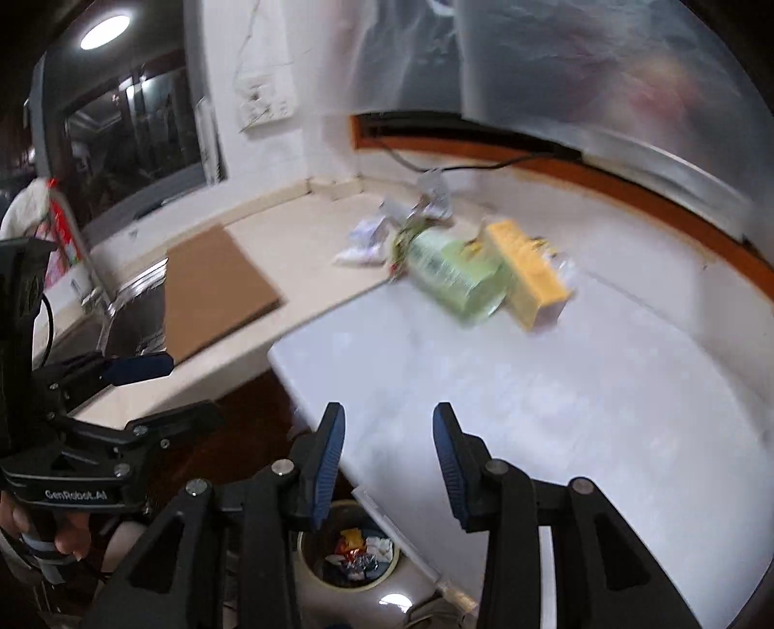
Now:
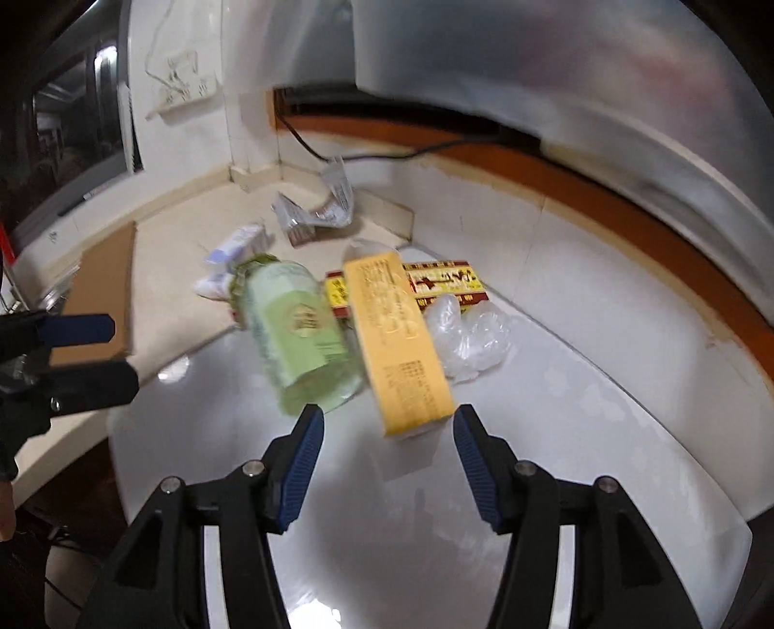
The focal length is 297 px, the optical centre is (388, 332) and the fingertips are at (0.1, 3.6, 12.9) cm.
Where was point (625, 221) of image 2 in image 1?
[636, 198]
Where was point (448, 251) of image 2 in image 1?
[528, 231]
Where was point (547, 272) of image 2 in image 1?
[595, 240]
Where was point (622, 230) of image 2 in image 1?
[635, 203]
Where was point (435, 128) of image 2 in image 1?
[507, 148]
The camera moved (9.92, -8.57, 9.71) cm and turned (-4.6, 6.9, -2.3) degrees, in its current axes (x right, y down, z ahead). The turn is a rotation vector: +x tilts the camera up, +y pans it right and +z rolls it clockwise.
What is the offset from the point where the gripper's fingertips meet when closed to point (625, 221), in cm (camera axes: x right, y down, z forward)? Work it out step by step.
Same point in image 1: (636, 198)
Lens distortion: too large to triangulate
Depth by eye ≈ 15.2 cm
Right of the camera ≈ 17.1 cm
Down from the camera ≈ -8.0 cm
From the fingertips = (right, down, depth) - fingertips = (17.1, -8.0, 15.2) - (0.1, 3.6, 12.9) = (17.0, -11.6, 2.3) cm
Would closing now pinch that exact spot? no
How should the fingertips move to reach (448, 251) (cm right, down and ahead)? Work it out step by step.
Same point in image 1: (528, 231)
Lens distortion: too large to triangulate
Depth by eye ≈ 31.9 cm
Right of the camera ≈ 6.7 cm
Down from the camera ≈ -9.1 cm
From the fingertips = (right, down, depth) - fingertips = (6.7, -9.1, 31.9) - (0.1, 3.6, 12.9) = (6.6, -12.7, 19.0) cm
Would closing now pinch that exact spot? no
